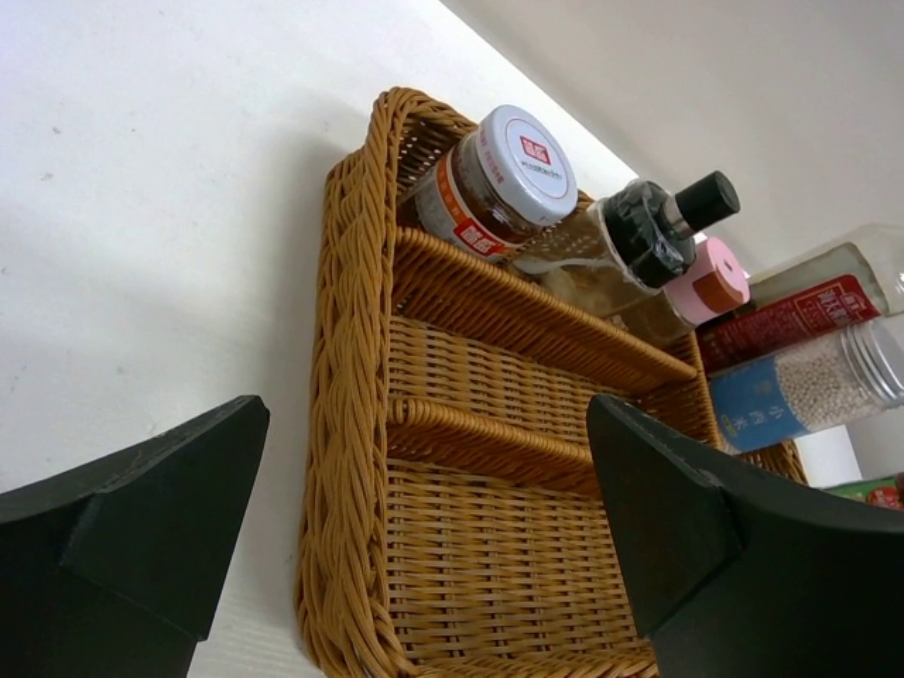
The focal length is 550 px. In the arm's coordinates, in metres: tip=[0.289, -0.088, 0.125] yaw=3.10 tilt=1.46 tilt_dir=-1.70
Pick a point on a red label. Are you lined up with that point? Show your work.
Red label: pixel (834, 304)
Spot straight below the gripper: (258, 500)
Error right in the picture: about 0.310 m
Error up in the picture: about 0.152 m
Picture right, in the arm's axes = (cos(yaw), sin(yaw)) = (cos(3.10), sin(3.10)) = (-0.999, 0.042)
Picture up, in the arm's axes = (-sin(yaw), cos(yaw)) = (-0.042, -0.999)
Move = error right * picture right + error up * picture up = 0.310 * (-0.999, 0.042) + 0.152 * (-0.042, -0.999) = (-0.316, -0.139) m
New position = tip + move = (0.289, -0.088) + (-0.316, -0.139) = (-0.027, -0.227) m
Distance to move = sqrt((-0.316)^2 + (-0.139)^2) = 0.345 m
Lined up (within 0.02 m)? 0.345 >= 0.02, so no
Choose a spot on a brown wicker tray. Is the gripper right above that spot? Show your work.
Brown wicker tray: pixel (459, 554)
Spot straight below the gripper: (258, 500)
Error right in the picture: about 0.099 m
Error up in the picture: about -0.011 m
Picture right, in the arm's axes = (cos(yaw), sin(yaw)) = (cos(3.10), sin(3.10)) = (-0.999, 0.042)
Picture up, in the arm's axes = (-sin(yaw), cos(yaw)) = (-0.042, -0.999)
Move = error right * picture right + error up * picture up = 0.099 * (-0.999, 0.042) + (-0.011) * (-0.042, -0.999) = (-0.098, 0.015) m
New position = tip + move = (0.289, -0.088) + (-0.098, 0.015) = (0.191, -0.073) m
Distance to move = sqrt((-0.098)^2 + 0.015^2) = 0.099 m
Lined up (within 0.02 m)? 0.099 >= 0.02, so no
